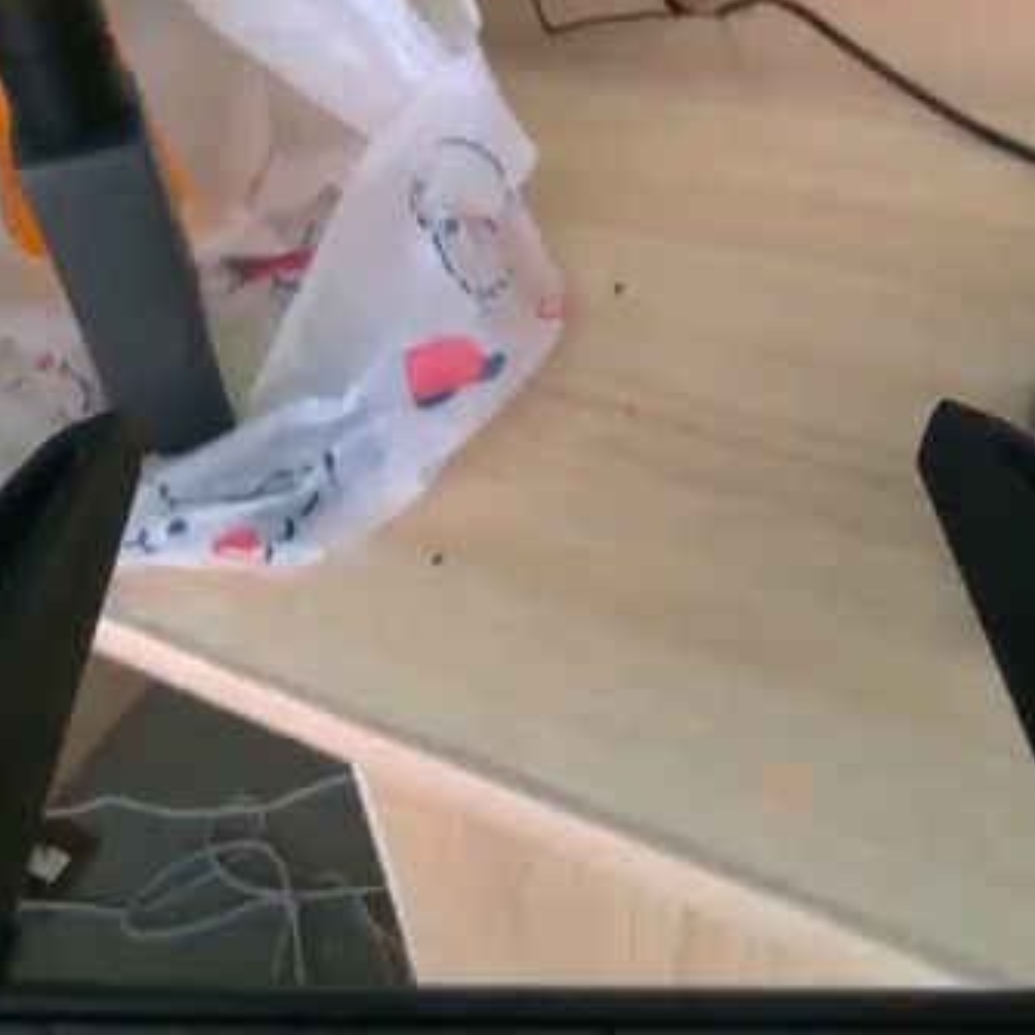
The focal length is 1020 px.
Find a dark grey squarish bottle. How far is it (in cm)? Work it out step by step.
Location: (84, 156)
Edges: (38, 220), (166, 176)
Size in the image = √((166 − 38)² + (220 − 176)²) = 135 px
True size ≈ 3.3 cm
Depth = focal length × true size / size in the image = 1020 × 3.3 / 135 = 24.9 cm
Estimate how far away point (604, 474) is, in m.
0.290
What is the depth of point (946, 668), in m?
0.239
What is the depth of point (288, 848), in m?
1.164
